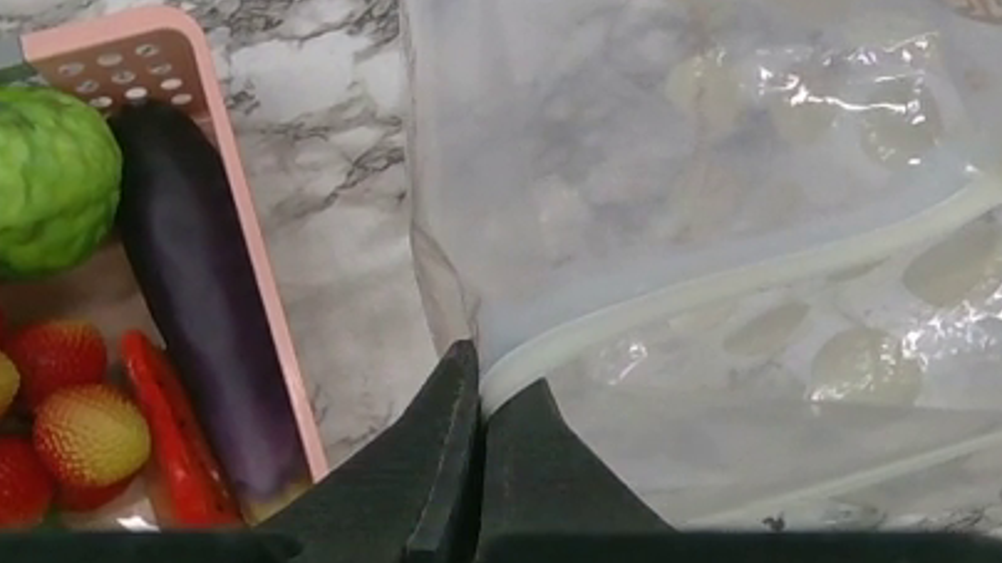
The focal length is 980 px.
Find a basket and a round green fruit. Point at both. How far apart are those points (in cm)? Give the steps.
Basket: pixel (127, 58), depth ~ 37.6 cm
Round green fruit: pixel (8, 164), depth ~ 32.9 cm
Gap across the image ~ 5.0 cm
Depth gap = 37.6 - 32.9 = 4.7 cm
Distance = sqrt(gap across the image**2 + depth gap**2) = sqrt(5.0**2 + 4.7**2) = 6.9 cm
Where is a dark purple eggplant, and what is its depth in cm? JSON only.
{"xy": [184, 239], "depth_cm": 38.1}
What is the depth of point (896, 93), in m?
0.216
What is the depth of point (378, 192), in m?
0.444
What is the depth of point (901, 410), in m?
0.208
